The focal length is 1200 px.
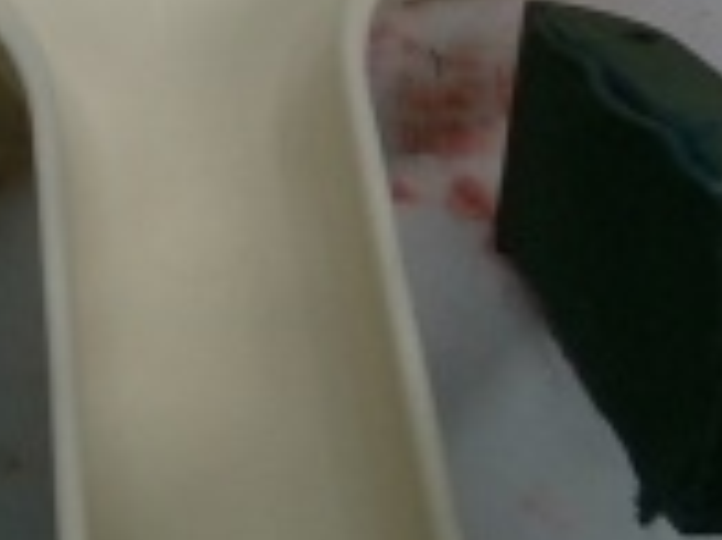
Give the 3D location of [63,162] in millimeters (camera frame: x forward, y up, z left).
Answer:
(97, 9, 25)

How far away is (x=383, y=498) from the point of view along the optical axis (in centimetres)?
9.3

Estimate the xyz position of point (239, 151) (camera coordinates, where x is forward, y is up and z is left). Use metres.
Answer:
(0.099, 0.010, 0.010)

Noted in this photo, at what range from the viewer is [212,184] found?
9.8 cm

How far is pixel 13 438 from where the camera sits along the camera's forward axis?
0.095m

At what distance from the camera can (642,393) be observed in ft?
0.283

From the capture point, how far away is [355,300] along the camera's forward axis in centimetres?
9.7

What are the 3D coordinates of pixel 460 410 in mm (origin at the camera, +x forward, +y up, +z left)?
(104, -12, -8)

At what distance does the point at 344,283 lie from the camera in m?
0.097

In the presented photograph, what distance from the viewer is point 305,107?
0.101m

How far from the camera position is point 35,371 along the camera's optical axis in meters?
0.094

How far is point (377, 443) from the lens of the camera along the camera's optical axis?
9.4cm
